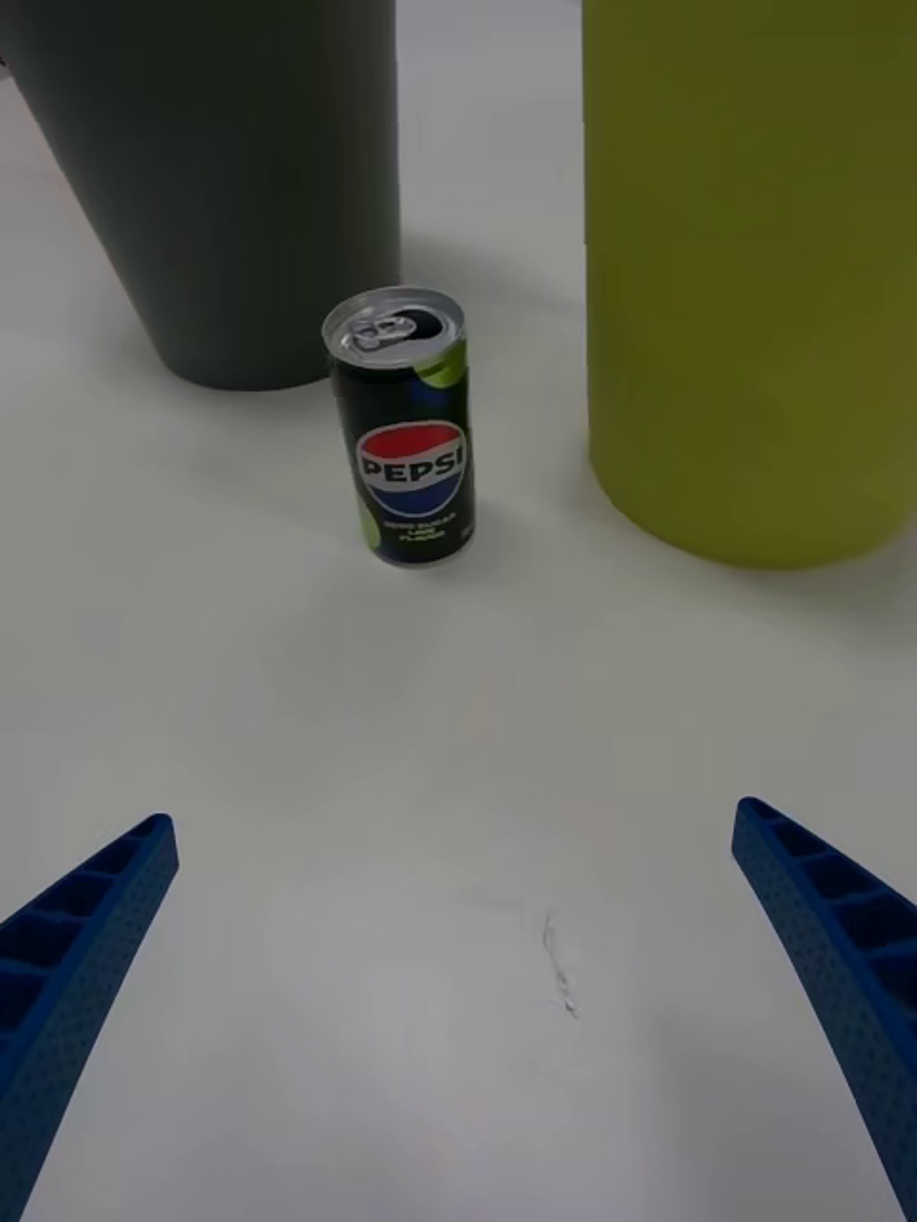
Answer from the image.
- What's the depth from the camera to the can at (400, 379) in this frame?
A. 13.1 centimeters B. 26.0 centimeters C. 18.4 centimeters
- B
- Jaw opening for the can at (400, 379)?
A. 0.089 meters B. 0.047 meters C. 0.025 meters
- B
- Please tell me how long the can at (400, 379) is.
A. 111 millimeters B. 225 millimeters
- A
